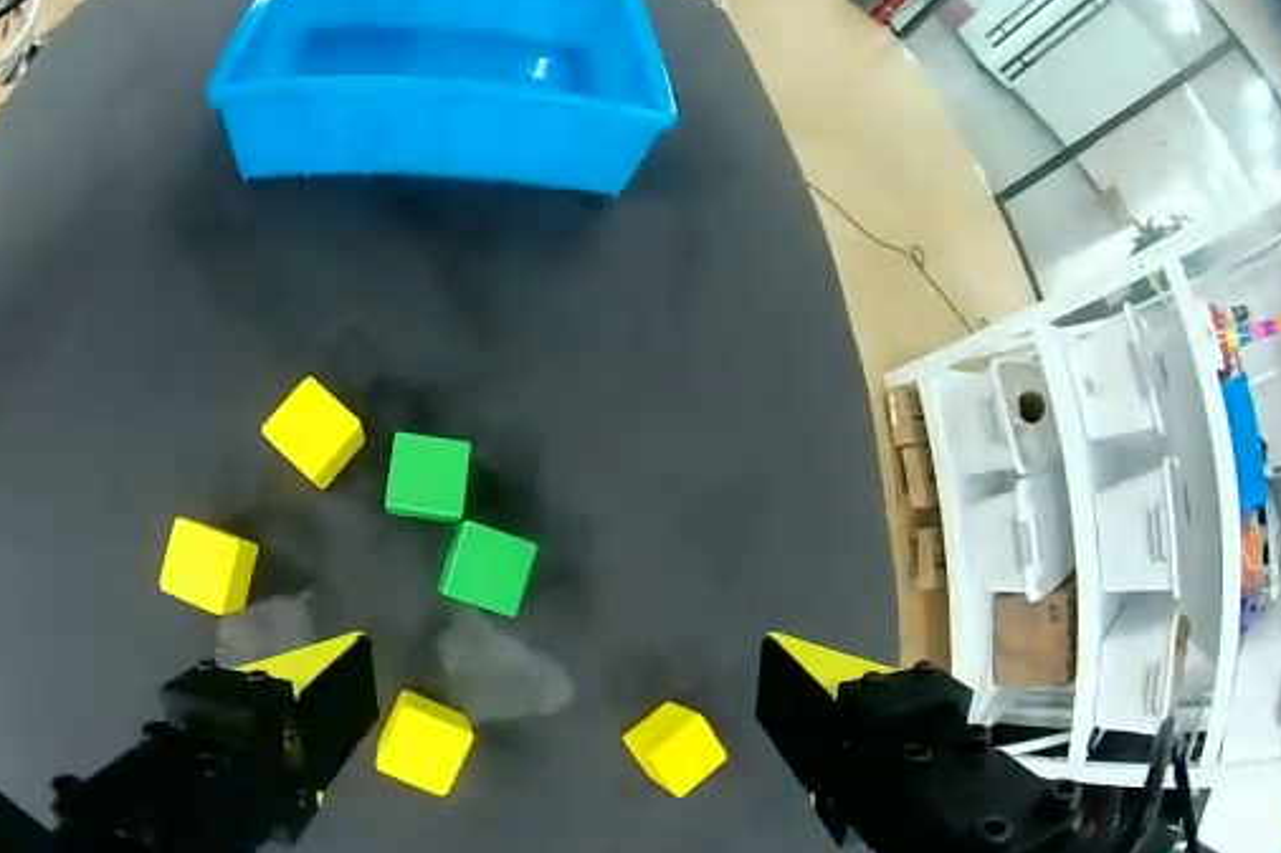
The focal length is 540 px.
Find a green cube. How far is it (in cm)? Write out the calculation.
Position in the image: (487, 563)
Opposite edges: (450, 556), (526, 581)
Size in the image = √((526 - 450)² + (581 - 556)²) = 80 px
Real size ≈ 3.1 cm
Distance from the camera = focal length · real size / size in the image = 540 · 3.1 / 80 = 20.9 cm
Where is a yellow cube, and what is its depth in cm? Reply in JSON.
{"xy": [312, 429], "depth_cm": 18.4}
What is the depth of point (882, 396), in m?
1.337
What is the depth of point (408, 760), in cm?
16.8
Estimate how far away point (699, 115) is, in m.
0.329
